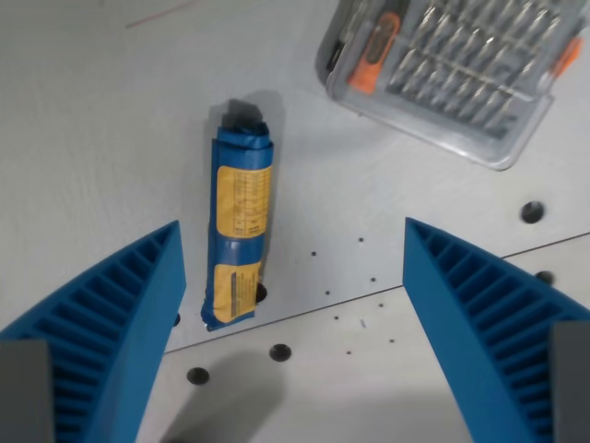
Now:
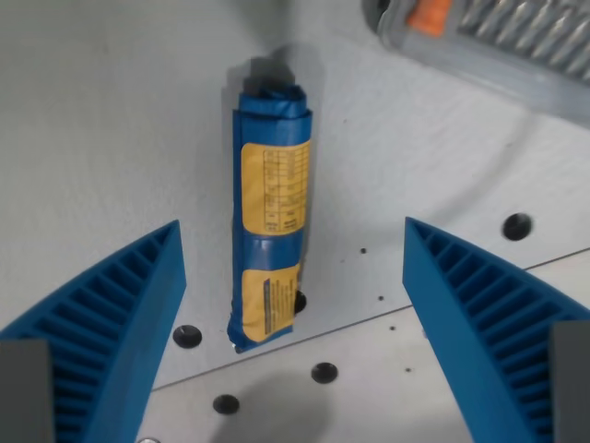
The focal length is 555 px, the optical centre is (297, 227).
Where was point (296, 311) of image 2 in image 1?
[258, 300]
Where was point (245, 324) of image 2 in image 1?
[215, 308]
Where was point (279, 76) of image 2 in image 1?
[250, 114]
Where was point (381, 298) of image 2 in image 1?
[327, 293]
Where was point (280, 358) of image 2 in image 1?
[244, 339]
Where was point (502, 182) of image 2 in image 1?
[424, 204]
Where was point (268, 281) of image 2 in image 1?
[235, 274]
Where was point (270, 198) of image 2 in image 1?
[238, 209]
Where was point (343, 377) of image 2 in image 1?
[295, 357]
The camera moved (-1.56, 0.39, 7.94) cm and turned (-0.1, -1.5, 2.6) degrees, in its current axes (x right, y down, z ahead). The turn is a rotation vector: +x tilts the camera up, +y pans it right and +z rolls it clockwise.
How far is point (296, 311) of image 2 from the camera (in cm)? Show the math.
Same point in image 1: (258, 300)
Lens distortion: small
With the camera's turn undone = (258, 300) rotated by (0.1, 1.5, -2.6) degrees = (276, 300)
Disparity in x = 276 − 296 = -20 px
Pixels from centre = 276 − 297 = -21 px
Depth = (focal length × move right − pixels from centre × move ahead) ÷ disparity = (555 × (-1.56) − (-21) × 7.94) ÷ (-20) = (-865.8 − (-166.74)) ÷ (-20) = -699.06 ÷ (-20) = 35.0 cm
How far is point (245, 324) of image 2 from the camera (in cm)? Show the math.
Same point in image 1: (215, 308)
Lens distortion: small
With the camera's turn undone = (215, 308) rotated by (0.1, 1.5, -2.6) degrees = (234, 310)
Disparity in y = 310 − 324 = -14 px
Pixels from centre = 310 − 227 = 83 px
Depth = (focal length × move down − pixels from centre × move ahead) ÷ disparity = (555 × 0.39 − 83 × 7.94) ÷ (-14) = (216.45 − 659.02) ÷ (-14) = -442.57 ÷ (-14) = 31.6 cm
